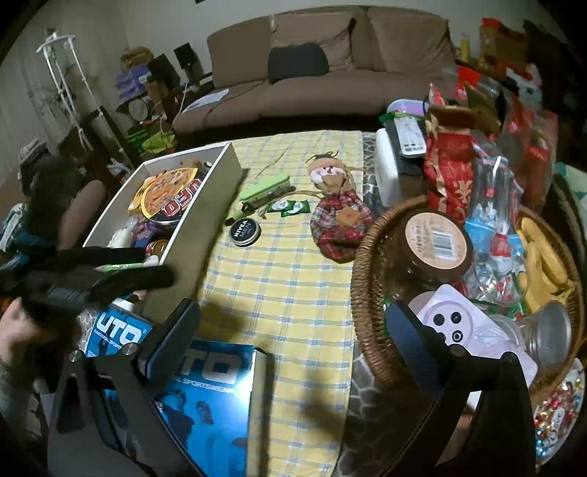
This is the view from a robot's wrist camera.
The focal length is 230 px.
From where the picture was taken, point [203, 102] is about 117.6 cm away.
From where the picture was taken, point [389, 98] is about 84.6 cm away.
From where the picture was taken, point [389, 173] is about 32.8 cm away.
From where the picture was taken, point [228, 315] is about 32.9 cm away.
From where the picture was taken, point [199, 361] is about 23.3 cm away.
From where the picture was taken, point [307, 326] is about 29.7 cm away.
